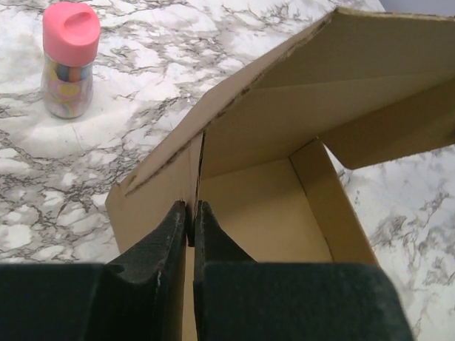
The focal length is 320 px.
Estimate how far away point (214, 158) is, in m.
0.289
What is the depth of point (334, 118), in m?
0.290
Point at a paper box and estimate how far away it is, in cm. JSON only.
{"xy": [373, 65], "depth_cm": 16.4}
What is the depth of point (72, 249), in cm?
30.0
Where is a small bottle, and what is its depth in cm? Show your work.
Pixel: (70, 18)
Edge pixels: (44, 59), (92, 61)
Apparent size = sqrt((92 - 44)^2 + (61 - 59)^2) = 48 px
True size: about 3.9 cm
Distance from the camera = focal length * true size / apparent size = 320 * 3.9 / 48 = 26.0 cm
